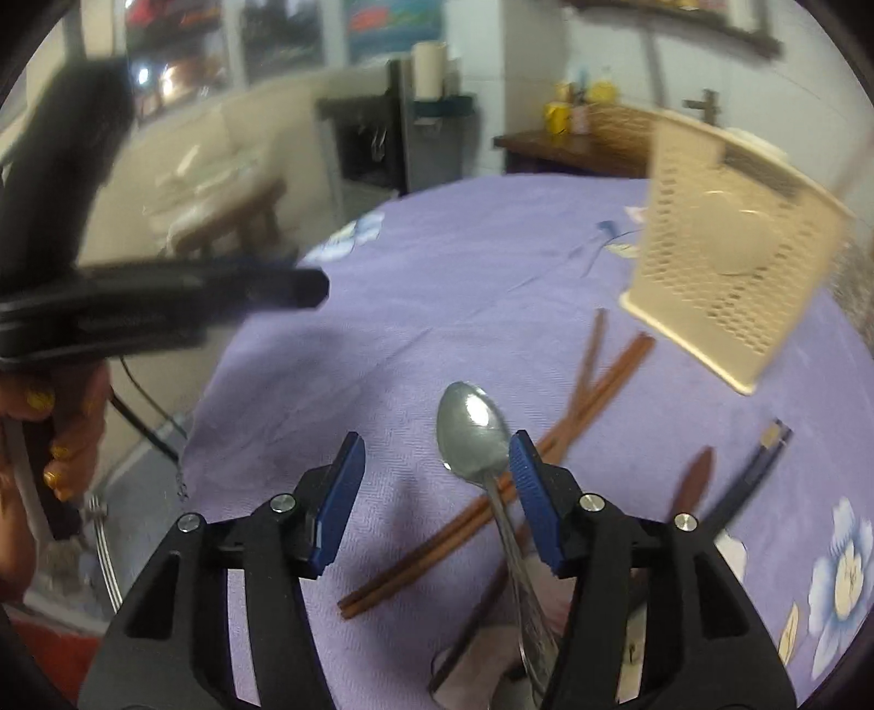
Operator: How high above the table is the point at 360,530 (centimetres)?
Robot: 0.0
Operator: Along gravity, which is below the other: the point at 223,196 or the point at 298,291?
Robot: point at 223,196
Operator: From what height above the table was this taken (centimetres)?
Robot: 15.3
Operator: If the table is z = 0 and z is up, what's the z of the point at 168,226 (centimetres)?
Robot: 2.6
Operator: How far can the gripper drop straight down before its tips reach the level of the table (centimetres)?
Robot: 3.3
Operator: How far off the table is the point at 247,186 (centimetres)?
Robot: 2.6
